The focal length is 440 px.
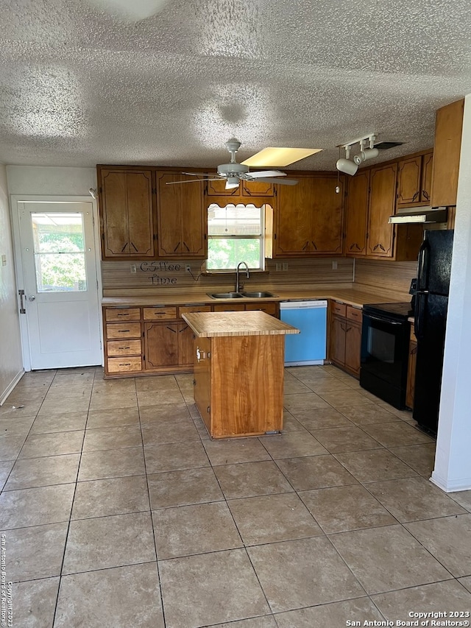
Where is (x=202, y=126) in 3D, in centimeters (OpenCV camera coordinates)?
(-25, -143, 340)

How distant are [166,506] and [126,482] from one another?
0.41 m

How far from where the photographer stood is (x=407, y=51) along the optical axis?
2.04 m

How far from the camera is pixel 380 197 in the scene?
4980mm

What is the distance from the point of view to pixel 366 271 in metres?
5.96

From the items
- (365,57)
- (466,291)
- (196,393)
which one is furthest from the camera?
(196,393)

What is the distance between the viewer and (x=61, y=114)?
3.05m

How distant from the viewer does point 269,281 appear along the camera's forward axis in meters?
6.03

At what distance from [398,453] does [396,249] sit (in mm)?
2265

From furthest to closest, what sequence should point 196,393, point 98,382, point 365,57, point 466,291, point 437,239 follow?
point 98,382, point 196,393, point 437,239, point 466,291, point 365,57

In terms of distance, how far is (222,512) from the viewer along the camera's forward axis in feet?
8.57

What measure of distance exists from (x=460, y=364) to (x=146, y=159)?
12.0ft

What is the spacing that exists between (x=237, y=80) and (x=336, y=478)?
2535 mm

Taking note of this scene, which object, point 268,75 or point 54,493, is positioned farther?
point 54,493

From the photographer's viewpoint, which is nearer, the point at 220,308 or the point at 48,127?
the point at 48,127

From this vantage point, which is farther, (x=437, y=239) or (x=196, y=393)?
(x=196, y=393)

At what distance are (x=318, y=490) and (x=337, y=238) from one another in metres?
3.72

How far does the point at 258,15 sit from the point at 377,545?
2.52 m

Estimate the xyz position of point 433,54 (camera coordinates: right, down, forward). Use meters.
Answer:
(0.92, -1.20, 2.06)

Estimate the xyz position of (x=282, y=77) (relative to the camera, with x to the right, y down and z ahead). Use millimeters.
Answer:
(248, -1254, 2359)

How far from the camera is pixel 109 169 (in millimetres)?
5023

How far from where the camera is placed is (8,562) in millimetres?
2209

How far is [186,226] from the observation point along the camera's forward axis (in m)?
5.33
